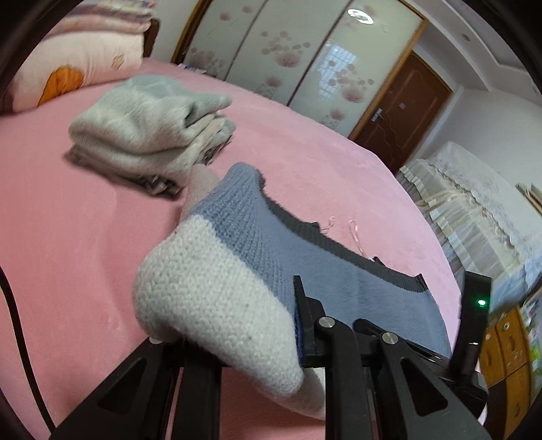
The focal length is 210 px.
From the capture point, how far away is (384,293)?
251 millimetres

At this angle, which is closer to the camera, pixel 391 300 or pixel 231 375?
pixel 231 375

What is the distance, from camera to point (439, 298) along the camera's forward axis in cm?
34.8

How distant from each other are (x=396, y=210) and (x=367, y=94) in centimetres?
168.2

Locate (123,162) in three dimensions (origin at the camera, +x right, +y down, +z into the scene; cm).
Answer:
(-18.6, -8.6, 21.3)

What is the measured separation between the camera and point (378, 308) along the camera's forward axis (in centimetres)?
22.6

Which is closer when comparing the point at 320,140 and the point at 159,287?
the point at 159,287

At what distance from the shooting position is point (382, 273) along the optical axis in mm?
285

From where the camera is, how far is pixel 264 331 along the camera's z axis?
6.4cm

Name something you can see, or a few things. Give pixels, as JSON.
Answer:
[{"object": "cream cover", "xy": [473, 203]}, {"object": "black cable", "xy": [19, 338]}]

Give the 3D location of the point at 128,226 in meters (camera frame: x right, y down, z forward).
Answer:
(-0.150, -0.004, 0.189)

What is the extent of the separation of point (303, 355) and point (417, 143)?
335.0cm

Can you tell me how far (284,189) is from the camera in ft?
1.224

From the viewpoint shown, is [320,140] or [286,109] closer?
[320,140]

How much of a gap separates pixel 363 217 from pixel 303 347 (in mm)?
427

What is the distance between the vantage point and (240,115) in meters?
0.628

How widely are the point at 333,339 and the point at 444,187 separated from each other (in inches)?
68.03

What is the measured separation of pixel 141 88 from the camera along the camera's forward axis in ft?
0.743
